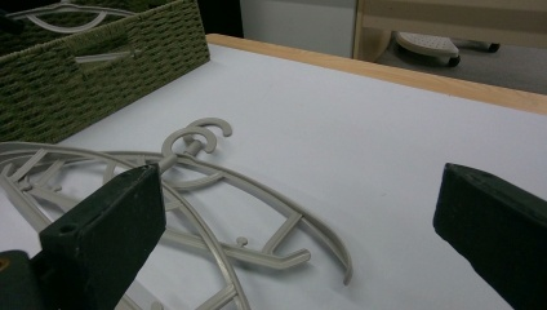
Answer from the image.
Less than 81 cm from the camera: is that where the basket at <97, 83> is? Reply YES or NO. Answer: YES
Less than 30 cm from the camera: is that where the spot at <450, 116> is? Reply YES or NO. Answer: NO
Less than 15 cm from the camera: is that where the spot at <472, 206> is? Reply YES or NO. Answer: YES
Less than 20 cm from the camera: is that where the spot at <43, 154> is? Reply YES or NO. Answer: NO
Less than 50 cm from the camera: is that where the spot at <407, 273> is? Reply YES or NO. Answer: YES
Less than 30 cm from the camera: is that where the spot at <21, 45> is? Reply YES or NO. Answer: NO
